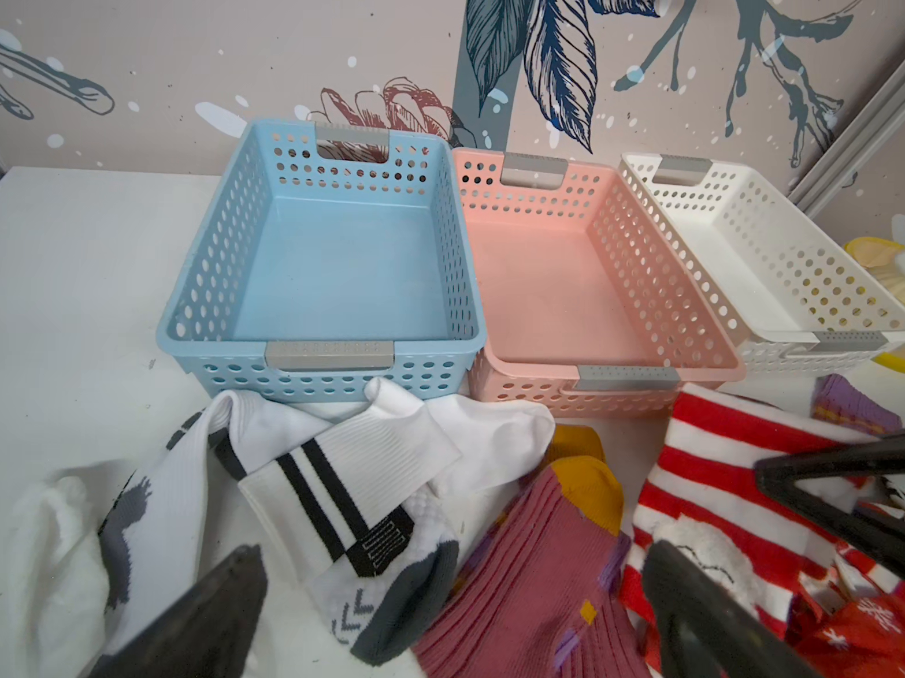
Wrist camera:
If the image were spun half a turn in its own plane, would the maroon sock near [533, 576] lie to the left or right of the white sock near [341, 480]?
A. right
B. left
B. left
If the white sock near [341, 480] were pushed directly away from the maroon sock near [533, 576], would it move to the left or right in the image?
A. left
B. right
A. left
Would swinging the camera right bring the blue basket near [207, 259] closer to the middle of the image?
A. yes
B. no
B. no
